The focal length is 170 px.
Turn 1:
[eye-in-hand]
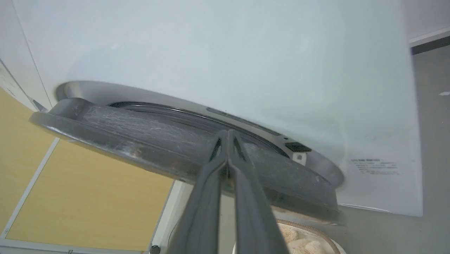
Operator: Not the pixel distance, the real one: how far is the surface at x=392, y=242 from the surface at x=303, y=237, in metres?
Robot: 0.217
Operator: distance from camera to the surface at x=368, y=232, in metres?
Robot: 0.455
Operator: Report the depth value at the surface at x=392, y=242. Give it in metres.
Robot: 0.413
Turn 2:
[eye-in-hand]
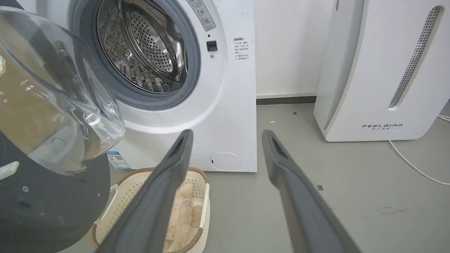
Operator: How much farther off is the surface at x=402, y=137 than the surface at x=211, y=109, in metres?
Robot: 0.180
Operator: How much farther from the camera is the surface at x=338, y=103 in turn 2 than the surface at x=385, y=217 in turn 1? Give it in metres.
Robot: 0.210
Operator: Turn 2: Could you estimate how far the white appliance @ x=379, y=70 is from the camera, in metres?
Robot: 0.508
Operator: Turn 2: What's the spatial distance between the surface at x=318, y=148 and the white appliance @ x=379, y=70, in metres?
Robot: 0.359
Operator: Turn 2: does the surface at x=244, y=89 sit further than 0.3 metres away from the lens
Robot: yes
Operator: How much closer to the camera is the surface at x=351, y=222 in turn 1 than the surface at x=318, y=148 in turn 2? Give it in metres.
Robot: 0.253
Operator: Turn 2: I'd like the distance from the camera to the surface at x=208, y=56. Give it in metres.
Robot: 0.415
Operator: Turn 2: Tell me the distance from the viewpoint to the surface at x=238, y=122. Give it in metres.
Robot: 0.506
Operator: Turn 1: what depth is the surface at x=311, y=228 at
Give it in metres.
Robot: 0.432
